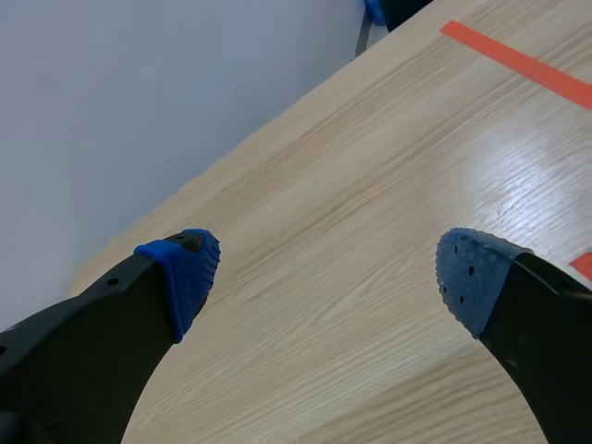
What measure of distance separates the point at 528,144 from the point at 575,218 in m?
0.080

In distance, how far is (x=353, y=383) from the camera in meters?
0.278

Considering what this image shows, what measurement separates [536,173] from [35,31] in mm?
643

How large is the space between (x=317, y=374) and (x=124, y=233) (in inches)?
16.55

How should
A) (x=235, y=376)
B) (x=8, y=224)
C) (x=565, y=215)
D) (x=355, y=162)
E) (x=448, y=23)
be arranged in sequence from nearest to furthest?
(x=565, y=215)
(x=235, y=376)
(x=355, y=162)
(x=448, y=23)
(x=8, y=224)

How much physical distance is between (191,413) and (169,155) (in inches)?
19.41

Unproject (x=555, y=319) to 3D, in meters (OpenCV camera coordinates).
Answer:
(0.055, 0.019, 0.077)

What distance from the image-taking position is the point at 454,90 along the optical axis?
377 millimetres

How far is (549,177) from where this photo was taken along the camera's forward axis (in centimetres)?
28.3

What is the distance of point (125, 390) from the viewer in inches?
3.27

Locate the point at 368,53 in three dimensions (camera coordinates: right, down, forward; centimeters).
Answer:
(9.3, -23.8, 48.6)

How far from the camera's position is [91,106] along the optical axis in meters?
0.575

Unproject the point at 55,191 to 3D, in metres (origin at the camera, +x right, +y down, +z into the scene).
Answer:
(-0.390, -0.062, 0.575)

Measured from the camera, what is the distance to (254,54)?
0.748m

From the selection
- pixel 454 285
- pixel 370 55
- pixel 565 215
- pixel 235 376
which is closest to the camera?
pixel 454 285

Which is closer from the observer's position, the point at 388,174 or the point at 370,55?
the point at 388,174

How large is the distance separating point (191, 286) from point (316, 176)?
32.2cm

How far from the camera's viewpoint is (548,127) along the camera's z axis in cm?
30.5

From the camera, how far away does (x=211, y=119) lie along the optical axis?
0.729m

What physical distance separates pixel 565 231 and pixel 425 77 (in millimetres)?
235

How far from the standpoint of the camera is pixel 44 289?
0.612 metres

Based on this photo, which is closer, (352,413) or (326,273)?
(352,413)

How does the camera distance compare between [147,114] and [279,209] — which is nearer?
[279,209]
